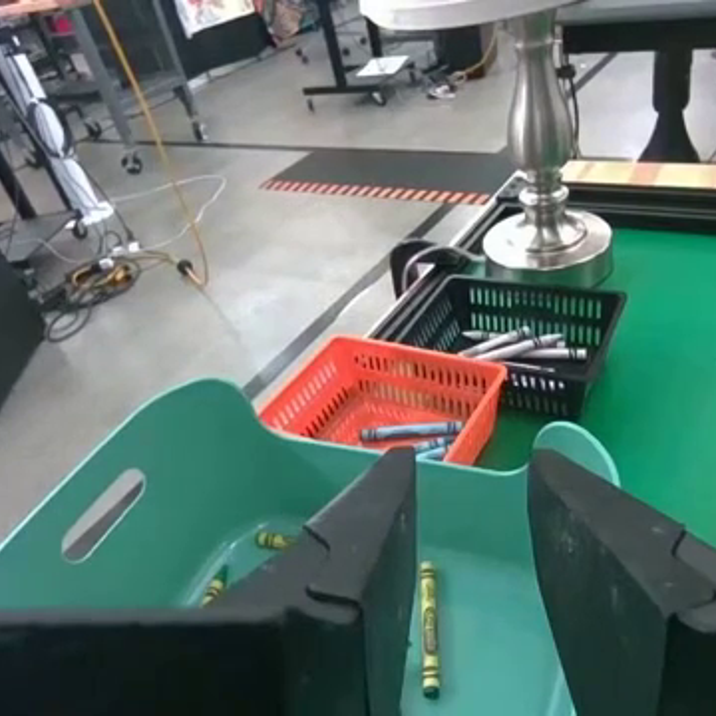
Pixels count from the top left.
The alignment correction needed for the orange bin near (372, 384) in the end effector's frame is 4.6 cm to the left and 13.8 cm down.
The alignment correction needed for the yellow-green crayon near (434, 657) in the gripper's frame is 0.1 cm to the left and 20.8 cm down.
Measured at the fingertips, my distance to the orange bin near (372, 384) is 41.4 cm.
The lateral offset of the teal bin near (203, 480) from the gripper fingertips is 14.5 cm to the left.
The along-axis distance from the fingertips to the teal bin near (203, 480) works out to 26.1 cm.
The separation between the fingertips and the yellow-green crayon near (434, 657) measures 26.9 cm.
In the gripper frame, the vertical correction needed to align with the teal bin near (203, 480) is 15.3 cm down.
